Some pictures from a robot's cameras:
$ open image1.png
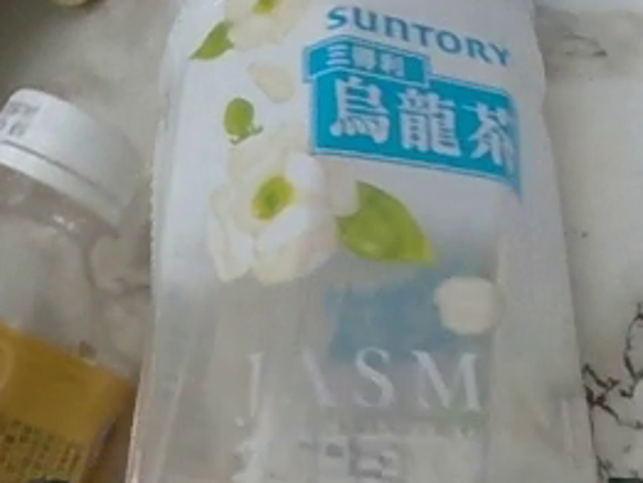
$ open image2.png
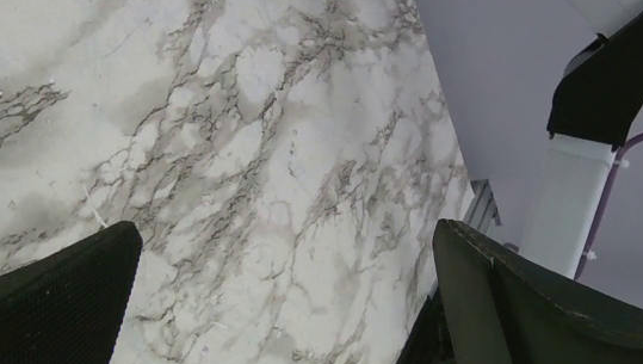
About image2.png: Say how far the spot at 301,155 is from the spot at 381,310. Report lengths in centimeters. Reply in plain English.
The estimated distance from the spot at 381,310 to the spot at 301,155 is 19.3cm.
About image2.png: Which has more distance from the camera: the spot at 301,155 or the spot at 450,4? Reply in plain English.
Out of the spot at 450,4 and the spot at 301,155, the one further from the camera is the spot at 450,4.
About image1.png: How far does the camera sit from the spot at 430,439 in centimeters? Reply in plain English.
The spot at 430,439 lies at roughly 13.0cm from the camera.
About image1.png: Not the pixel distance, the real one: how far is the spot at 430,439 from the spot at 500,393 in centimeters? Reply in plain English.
The spot at 430,439 and the spot at 500,393 are 1.2cm apart.
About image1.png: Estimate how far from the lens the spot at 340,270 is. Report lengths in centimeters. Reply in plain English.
The estimated depth of the spot at 340,270 from the camera is 13.8cm.
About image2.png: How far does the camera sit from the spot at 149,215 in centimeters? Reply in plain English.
Measured from the camera, the spot at 149,215 is 31.6cm away.
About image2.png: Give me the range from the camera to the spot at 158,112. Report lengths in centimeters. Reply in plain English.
Seen from the camera, the spot at 158,112 lies at a depth of 33.0cm.
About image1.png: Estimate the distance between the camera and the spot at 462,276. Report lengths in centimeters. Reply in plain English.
The z-distance from the camera to the spot at 462,276 is 14.1cm.
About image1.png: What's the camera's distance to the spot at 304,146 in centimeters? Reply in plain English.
Measured from the camera, the spot at 304,146 is 14.7cm away.
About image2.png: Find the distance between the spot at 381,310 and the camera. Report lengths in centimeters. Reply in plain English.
The distance from the camera to the spot at 381,310 comes out to 53.8cm.
